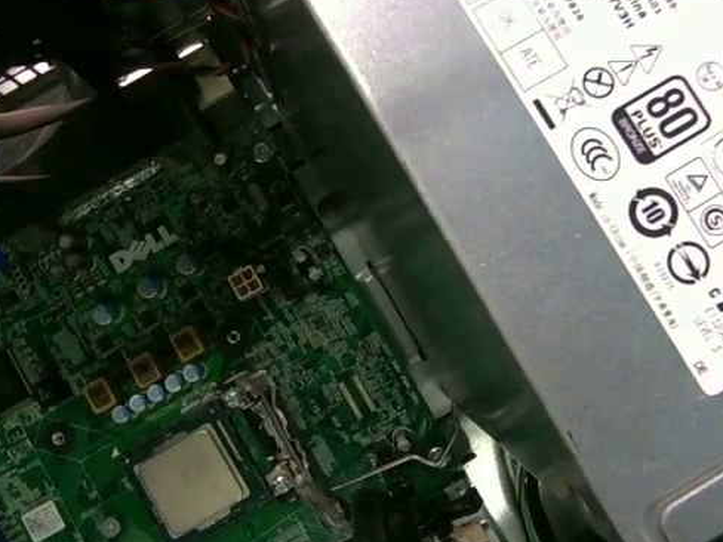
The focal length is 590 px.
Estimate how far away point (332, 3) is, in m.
0.082
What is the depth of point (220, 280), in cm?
22.1
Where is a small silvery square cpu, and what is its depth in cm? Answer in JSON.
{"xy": [191, 480], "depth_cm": 21.1}
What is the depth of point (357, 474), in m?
0.216
